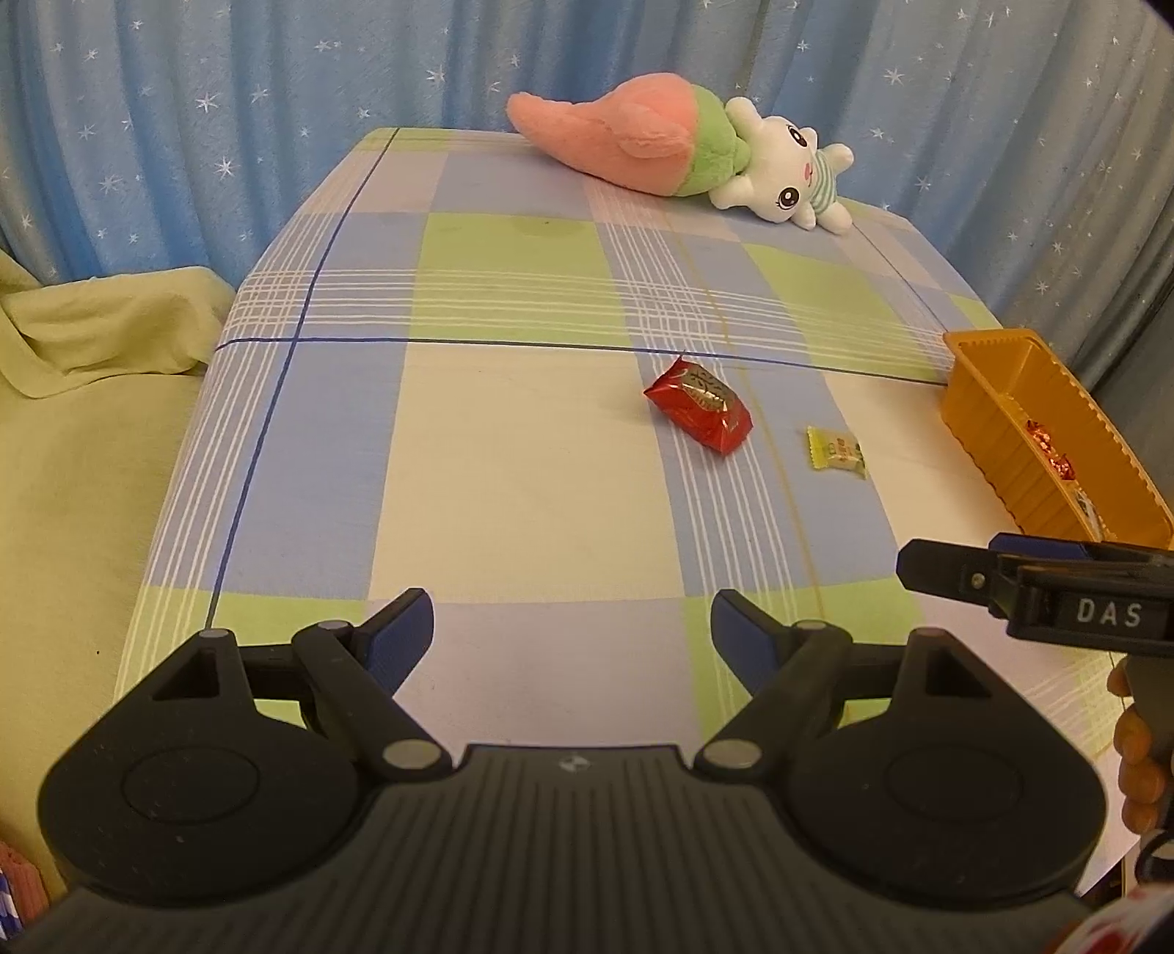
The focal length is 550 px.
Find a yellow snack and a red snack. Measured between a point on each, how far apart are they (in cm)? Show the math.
Yellow snack: pixel (833, 448), depth ≈ 32.4 cm
Red snack: pixel (687, 392), depth ≈ 29.8 cm
Offset in the image plane ≈ 10.8 cm
Depth offset = 32.4 - 29.8 = 2.6 cm
Total distance = √(offset in the image plane² + depth offset²) = √(10.8² + 2.6²) = 11.1 cm
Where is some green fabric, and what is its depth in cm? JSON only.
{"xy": [719, 153], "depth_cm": 45.5}
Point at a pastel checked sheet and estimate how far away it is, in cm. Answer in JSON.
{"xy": [422, 405], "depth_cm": 30.0}
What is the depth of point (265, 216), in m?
0.698
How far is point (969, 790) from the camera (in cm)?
4.3
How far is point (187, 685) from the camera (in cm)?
7.1
